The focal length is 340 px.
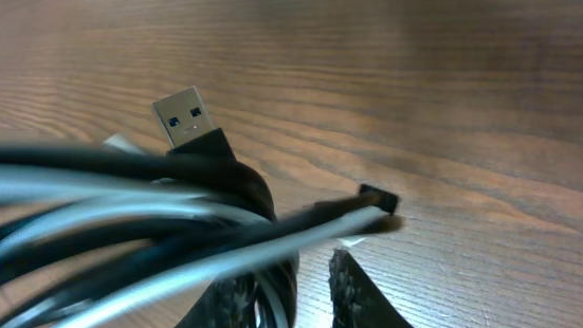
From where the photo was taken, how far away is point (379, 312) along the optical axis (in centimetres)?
6.3

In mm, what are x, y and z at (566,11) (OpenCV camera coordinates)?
(158, -88, 200)

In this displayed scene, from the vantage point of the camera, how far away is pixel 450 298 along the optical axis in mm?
214

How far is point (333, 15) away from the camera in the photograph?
10.61 inches

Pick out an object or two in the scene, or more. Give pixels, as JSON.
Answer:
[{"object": "small black plug", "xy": [377, 197]}, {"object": "USB plug", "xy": [189, 119]}]

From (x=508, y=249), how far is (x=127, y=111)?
373mm

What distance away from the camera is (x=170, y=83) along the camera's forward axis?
35.0 cm

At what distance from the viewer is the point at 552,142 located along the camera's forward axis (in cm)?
19.7

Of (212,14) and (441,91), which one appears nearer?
(441,91)

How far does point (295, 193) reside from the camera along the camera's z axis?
27.1 centimetres

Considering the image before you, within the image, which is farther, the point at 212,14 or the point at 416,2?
the point at 212,14

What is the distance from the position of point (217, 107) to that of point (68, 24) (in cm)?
30.9

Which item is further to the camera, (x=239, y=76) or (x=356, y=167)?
(x=239, y=76)

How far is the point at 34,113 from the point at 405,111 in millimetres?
509

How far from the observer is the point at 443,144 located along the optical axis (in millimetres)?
224

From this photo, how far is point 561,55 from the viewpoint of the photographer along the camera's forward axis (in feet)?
0.653

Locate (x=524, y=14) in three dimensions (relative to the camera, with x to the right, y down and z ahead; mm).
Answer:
(141, -91, 209)

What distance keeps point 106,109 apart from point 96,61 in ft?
0.226
